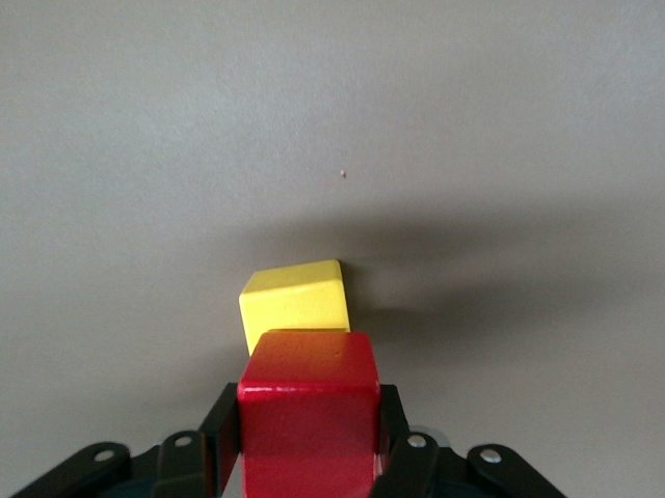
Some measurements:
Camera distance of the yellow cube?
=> 189 millimetres
